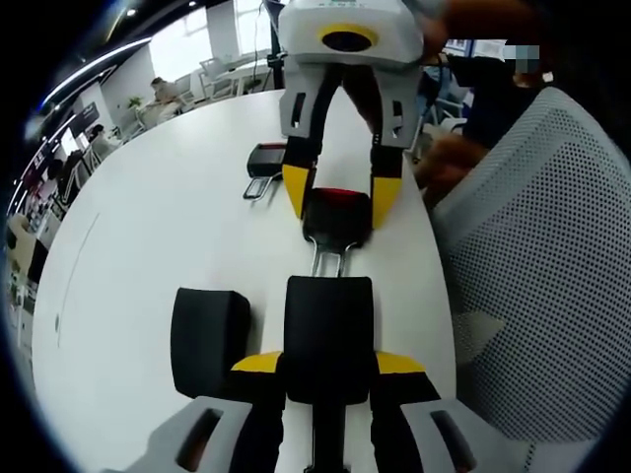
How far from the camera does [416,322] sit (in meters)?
0.140

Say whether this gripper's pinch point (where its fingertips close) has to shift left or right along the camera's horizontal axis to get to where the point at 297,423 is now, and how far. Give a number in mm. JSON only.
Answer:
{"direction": "left", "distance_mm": 22}

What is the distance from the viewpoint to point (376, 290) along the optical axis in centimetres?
15.5

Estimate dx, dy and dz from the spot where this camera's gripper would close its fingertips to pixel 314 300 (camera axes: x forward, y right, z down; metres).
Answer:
(0.002, -0.009, -0.030)

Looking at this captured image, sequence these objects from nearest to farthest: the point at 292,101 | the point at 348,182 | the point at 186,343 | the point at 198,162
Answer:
the point at 186,343, the point at 292,101, the point at 348,182, the point at 198,162

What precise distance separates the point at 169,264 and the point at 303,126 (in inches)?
7.10

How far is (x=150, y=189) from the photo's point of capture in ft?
0.786

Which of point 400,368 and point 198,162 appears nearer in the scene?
point 400,368

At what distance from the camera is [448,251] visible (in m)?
0.174

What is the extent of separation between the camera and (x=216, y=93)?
6.673 feet

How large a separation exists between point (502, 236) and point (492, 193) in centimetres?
3.6

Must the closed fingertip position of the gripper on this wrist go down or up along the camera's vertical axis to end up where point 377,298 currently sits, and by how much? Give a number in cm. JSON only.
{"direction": "up", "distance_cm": 2.3}

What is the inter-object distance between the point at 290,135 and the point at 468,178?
159mm

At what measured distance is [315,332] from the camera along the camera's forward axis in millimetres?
109

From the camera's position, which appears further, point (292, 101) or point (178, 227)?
point (178, 227)

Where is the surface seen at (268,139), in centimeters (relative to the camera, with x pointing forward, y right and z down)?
(27.9, -8.4, -16.9)

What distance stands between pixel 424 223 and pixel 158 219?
31.0 cm

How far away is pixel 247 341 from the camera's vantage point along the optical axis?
13.4 cm

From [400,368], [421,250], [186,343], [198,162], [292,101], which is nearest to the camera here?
[400,368]

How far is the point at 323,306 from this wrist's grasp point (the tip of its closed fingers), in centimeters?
2.7

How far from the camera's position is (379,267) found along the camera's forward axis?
0.165 metres

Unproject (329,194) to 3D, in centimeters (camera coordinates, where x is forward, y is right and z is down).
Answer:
(17.2, 0.5, -4.7)

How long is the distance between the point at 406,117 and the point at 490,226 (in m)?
0.107

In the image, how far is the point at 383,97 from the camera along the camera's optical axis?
0.366 ft

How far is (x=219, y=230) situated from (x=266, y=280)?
78 millimetres

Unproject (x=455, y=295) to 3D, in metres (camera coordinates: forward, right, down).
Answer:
(0.163, 0.121, 0.041)

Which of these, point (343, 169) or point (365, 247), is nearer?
point (365, 247)
